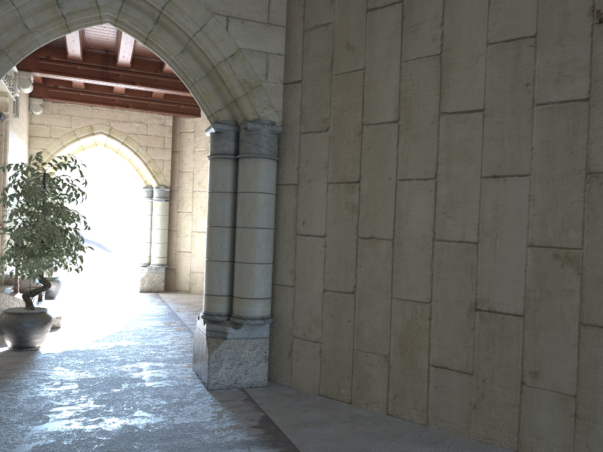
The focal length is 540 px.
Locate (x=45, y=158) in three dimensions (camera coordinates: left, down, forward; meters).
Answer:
(3.94, -1.03, 8.43)

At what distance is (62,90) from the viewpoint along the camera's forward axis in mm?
8401

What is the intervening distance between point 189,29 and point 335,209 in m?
1.44

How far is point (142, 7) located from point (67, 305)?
475cm

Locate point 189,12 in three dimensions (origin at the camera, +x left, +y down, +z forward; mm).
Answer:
(694, -1325, 3448)

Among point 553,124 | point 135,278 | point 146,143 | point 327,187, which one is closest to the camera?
point 553,124

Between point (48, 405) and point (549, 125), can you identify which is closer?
point (549, 125)

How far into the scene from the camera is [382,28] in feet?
10.7

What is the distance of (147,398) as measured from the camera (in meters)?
3.22

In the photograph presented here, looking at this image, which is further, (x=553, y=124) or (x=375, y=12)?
(x=375, y=12)

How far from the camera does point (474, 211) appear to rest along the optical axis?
2.82 meters

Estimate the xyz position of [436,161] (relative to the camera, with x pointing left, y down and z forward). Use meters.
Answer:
(-0.73, -0.35, 2.97)

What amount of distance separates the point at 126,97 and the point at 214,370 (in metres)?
6.43

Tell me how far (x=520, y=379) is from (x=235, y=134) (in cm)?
229

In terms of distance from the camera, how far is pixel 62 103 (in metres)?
8.52

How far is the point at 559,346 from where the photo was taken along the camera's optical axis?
8.24 feet

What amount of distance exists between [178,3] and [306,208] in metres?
1.49

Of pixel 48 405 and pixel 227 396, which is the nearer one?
pixel 48 405

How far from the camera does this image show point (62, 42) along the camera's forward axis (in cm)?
688

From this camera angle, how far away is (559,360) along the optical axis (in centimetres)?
251

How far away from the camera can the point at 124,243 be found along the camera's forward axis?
10.6 meters

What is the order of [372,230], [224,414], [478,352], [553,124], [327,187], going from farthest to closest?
[327,187] → [372,230] → [224,414] → [478,352] → [553,124]

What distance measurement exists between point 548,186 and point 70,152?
786 cm
